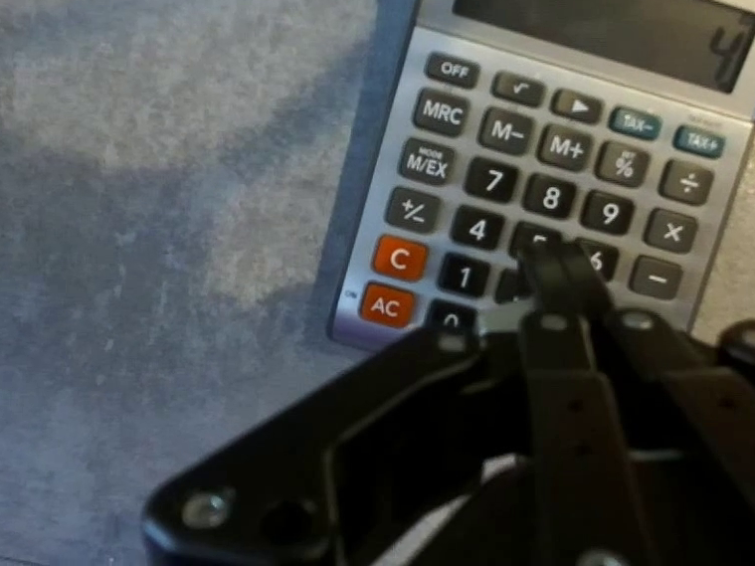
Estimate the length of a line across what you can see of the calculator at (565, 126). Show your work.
Actual size ~ 10.2 cm
Endpoints: (395, 82), (740, 172)
Size in pixels = sqrt((740 - 395)**2 + (172 - 82)**2) = 357 px
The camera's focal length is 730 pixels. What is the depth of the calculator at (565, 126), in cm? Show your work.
Depth = focal length * actual size / size in pixels = 730 * 10.2 / 357 = 20.9 cm
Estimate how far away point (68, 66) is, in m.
0.21
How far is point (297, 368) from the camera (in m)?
0.22
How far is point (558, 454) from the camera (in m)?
0.09
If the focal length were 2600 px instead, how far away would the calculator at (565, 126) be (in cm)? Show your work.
Depth = focal length * actual size / size in pixels = 2600 * 10.2 / 357 = 74.3 cm
